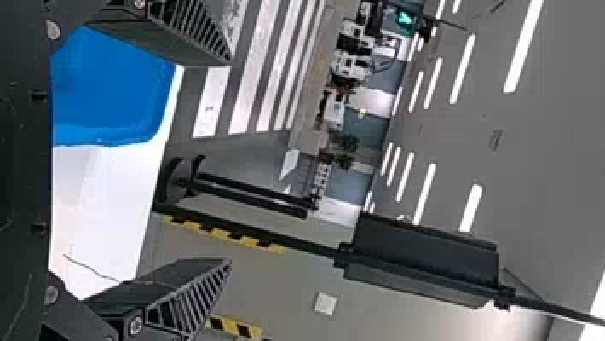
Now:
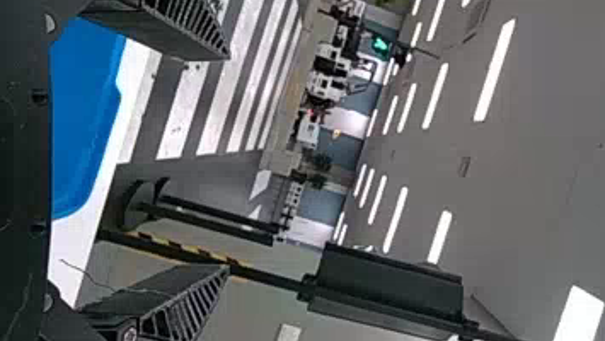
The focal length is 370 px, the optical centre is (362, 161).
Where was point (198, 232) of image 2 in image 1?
[235, 207]
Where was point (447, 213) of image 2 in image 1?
[477, 188]
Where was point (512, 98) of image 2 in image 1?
[544, 65]
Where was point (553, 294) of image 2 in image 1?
[588, 264]
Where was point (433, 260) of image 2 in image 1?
[465, 231]
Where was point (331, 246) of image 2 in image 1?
[365, 214]
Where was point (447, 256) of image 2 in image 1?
[478, 229]
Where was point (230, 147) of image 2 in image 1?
[260, 126]
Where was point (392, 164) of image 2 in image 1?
[420, 141]
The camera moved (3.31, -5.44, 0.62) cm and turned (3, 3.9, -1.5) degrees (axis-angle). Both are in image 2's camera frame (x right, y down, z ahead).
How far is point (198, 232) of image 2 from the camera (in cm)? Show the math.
In image 1: (235, 207)
Lens distortion: small
With the camera's turn undone = (235, 207) rotated by (-3, -3.9, 1.5) degrees = (204, 225)
Parallax in y = 225 - 232 = -7 px, too small to triangulate
Estimated depth: about 246.5 cm
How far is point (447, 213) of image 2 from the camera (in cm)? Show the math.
In image 1: (477, 188)
Lens distortion: small
With the camera's turn undone = (477, 188) rotated by (-3, -3.9, 1.5) degrees = (449, 210)
Parallax in y = 210 - 213 = -3 px, too small to triangulate
Estimated depth: about 442.1 cm
